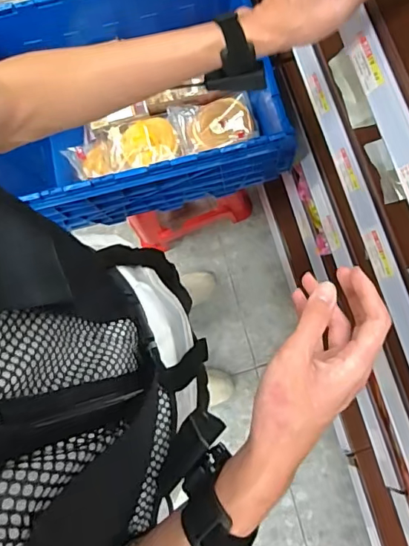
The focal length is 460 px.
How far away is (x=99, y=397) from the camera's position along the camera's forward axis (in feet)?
1.177

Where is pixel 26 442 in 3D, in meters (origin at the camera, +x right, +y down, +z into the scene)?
(-0.099, 0.089, 0.299)

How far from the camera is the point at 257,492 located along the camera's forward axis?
367mm

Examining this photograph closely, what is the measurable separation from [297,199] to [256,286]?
53.0 cm

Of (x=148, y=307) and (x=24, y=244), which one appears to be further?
(x=148, y=307)

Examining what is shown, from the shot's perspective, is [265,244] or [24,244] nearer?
[24,244]

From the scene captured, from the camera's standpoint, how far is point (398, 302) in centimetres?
86.5

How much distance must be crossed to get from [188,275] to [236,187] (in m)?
0.628

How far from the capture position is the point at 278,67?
86.7 centimetres

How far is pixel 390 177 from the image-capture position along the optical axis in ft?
1.902

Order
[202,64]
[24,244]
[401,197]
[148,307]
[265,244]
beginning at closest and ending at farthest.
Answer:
[24,244] < [202,64] < [148,307] < [401,197] < [265,244]

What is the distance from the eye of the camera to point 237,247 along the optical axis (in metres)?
1.587

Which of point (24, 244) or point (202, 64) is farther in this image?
point (202, 64)

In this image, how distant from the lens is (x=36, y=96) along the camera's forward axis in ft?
1.338

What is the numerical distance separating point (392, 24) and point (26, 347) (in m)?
0.442

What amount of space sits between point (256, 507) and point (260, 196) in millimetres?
1279

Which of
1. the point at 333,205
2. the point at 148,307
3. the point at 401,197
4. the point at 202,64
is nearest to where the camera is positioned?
the point at 202,64

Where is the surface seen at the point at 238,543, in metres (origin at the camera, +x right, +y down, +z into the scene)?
(0.028, 0.184, 0.380)

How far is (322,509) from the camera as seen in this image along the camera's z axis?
4.994ft

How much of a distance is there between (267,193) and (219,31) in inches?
47.55

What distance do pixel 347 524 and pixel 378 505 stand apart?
189mm

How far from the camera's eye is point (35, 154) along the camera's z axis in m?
1.095

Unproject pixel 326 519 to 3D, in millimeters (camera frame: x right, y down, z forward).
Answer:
(368, 684, 1520)
